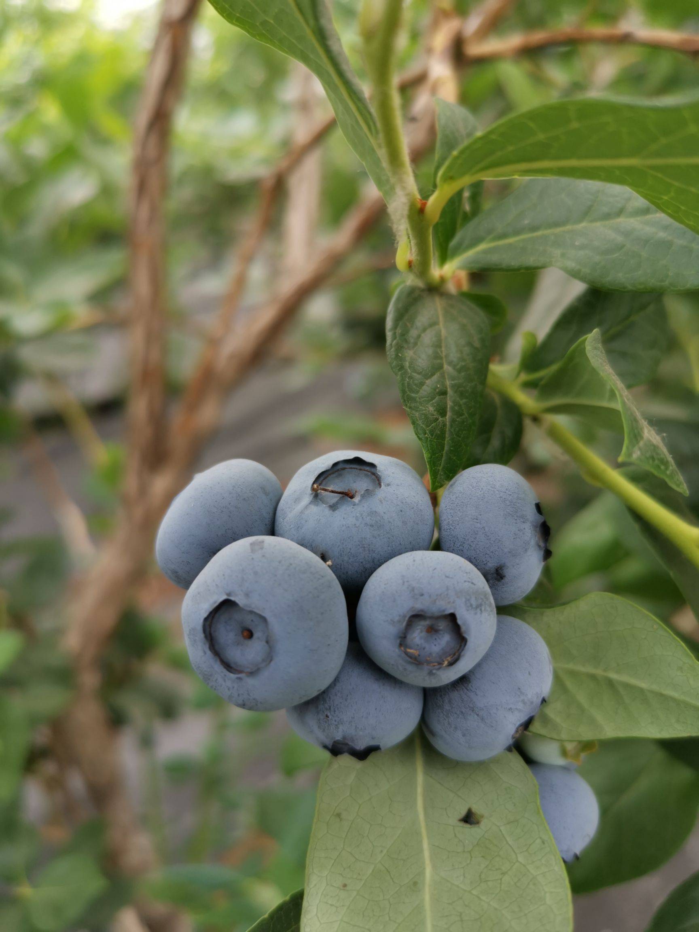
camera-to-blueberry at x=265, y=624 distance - 9.5 cm
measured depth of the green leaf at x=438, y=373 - 10.9 cm
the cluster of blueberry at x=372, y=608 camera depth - 9.7 cm
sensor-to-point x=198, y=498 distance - 10.6 cm
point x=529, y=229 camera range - 11.8 cm
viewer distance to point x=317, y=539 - 10.2 cm
